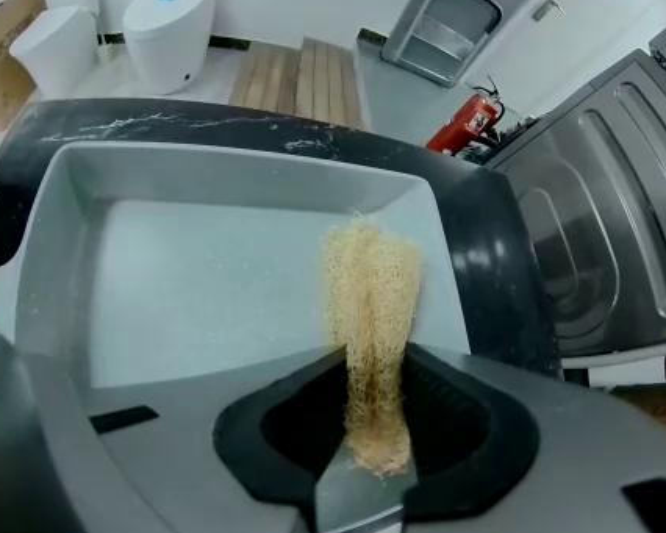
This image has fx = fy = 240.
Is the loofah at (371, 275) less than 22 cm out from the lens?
Yes.
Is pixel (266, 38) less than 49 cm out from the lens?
No.
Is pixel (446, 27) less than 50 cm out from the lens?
No.
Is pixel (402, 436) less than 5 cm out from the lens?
No.
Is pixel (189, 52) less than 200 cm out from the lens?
Yes.
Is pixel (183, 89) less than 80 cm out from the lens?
No.
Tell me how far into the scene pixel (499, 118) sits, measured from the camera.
Estimated at 64.7 cm.
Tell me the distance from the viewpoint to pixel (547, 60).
Somewhere near 100.5 cm.
